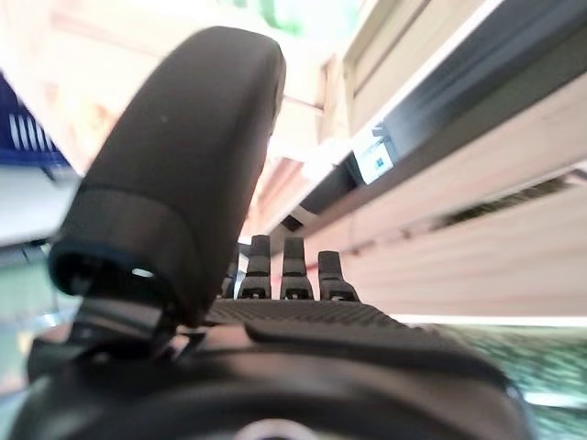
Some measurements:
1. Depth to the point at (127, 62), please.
Close to 304 mm.
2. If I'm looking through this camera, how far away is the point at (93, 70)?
292 mm, roughly.
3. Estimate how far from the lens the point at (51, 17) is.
The camera is 276 mm from the point at (51, 17).
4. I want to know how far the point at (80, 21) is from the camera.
Estimated at 300 mm.
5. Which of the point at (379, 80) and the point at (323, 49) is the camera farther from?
The point at (323, 49) is more distant.
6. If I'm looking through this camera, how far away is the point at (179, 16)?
The depth is 314 mm.
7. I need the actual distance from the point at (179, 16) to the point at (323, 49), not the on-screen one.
Looks like 169 mm.
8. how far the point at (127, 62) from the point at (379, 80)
They're about 270 mm apart.
